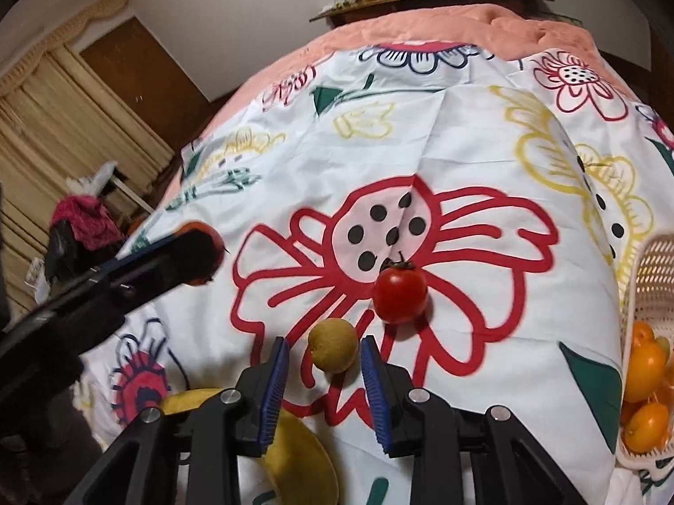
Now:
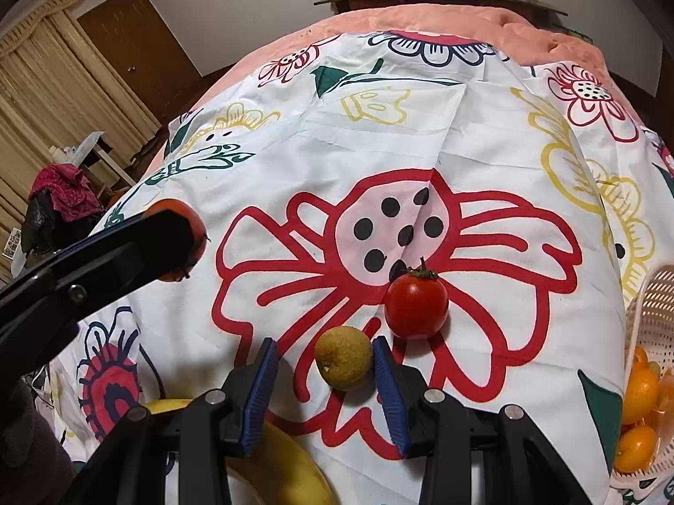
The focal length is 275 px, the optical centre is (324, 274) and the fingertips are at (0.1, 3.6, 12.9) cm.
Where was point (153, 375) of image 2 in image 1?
[180, 372]
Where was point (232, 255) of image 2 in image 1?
[245, 266]
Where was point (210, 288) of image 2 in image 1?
[228, 296]
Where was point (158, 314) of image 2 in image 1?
[183, 320]
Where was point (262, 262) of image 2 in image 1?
[271, 270]
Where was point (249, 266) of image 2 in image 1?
[260, 274]
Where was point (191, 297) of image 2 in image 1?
[212, 304]
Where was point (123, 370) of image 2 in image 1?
[152, 374]
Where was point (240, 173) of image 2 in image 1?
[249, 194]
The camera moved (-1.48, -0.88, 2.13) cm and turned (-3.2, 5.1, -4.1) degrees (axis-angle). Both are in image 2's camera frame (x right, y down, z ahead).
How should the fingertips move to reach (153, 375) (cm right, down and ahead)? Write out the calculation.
Match in image 1: (180, 372)
Lens distortion: too large to triangulate
Depth ≈ 12.7 cm
Right of the camera ≈ -9.7 cm
Down from the camera ≈ 5.7 cm
From the fingertips = (right, down, depth) - fingertips = (-9.7, 5.7, 12.7) - (0.1, 3.6, 12.9) = (-9.8, 2.1, -0.2) cm
Would the fingertips close on that exact spot? no
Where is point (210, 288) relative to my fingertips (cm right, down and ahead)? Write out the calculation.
Match in image 1: (228, 296)
Lens distortion: small
Corrected for the turn = (228, 296) rotated by (3.2, -5.1, 4.1) degrees = (199, 273)
Disparity in y = 273 - 288 = -15 px
Pixels from centre = 273 - 274 = -1 px
Depth = (focal length × move down - pixels from centre × move ahead) / disparity = (275 × (-0.88) - (-1) × 2.13) / (-15) = (-242 - (-2.13)) / (-15) = -239.87 / (-15) = 16.0 cm
Right of the camera ≈ -7.0 cm
Down from the camera ≈ 0.9 cm
From the fingertips = (right, down, depth) - fingertips = (-7.0, 0.9, 16.0) - (0.1, 3.6, 12.9) = (-7.1, -2.7, 3.1) cm
Would the fingertips close on that exact spot? no
